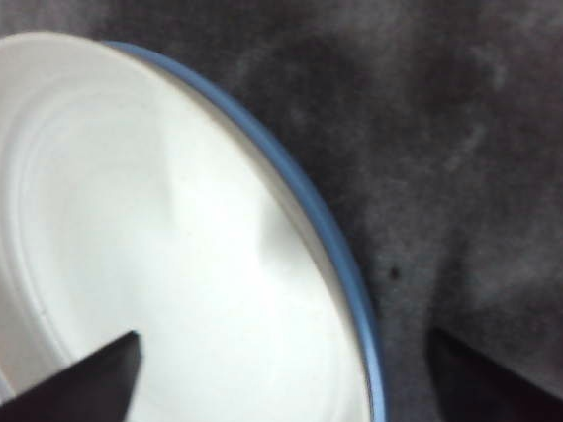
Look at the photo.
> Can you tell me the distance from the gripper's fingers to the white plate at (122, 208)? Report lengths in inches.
3.8 inches away.
